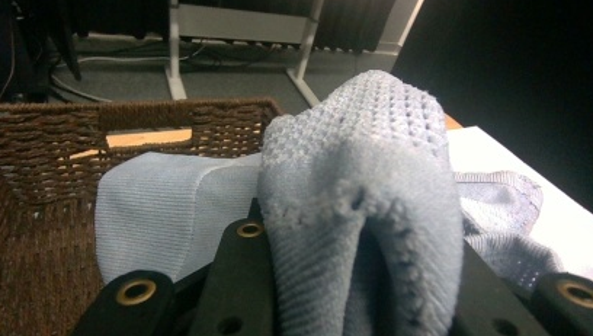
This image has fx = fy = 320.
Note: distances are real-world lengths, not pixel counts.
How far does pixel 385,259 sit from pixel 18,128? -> Approximately 320mm
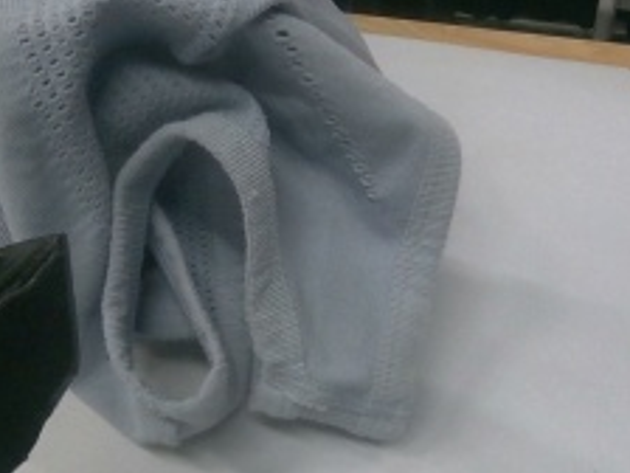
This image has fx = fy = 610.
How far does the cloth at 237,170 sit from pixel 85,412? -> Approximately 121mm
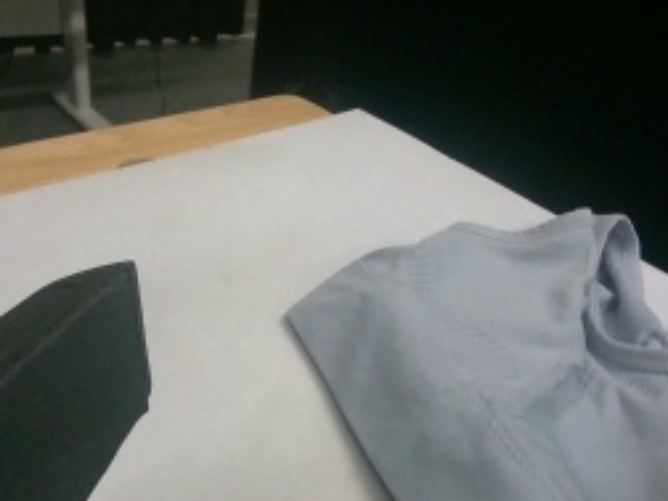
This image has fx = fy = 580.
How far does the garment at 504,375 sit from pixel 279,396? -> Approximately 123mm
